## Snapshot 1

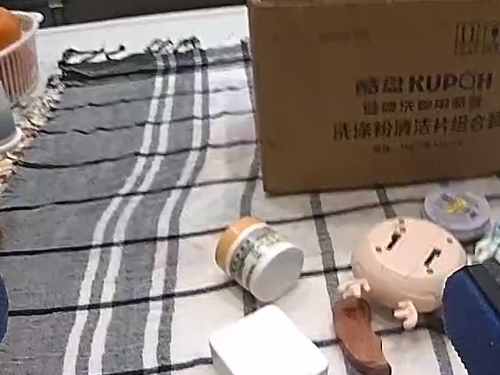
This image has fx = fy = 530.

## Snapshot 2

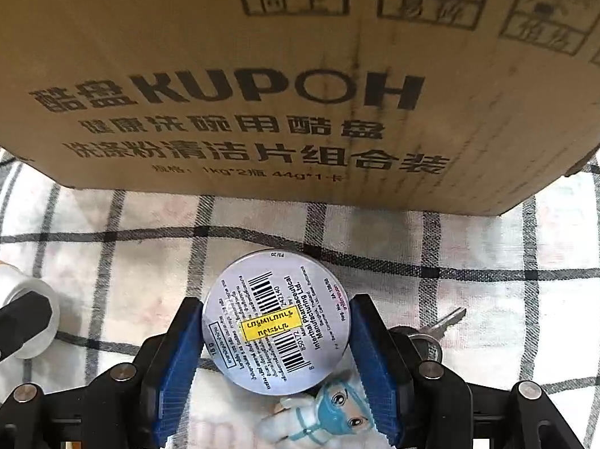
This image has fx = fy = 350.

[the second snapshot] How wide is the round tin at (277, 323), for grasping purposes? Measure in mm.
About 46 millimetres, judging by the image.
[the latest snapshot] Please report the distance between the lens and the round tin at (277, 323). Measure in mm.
Roughly 101 millimetres.
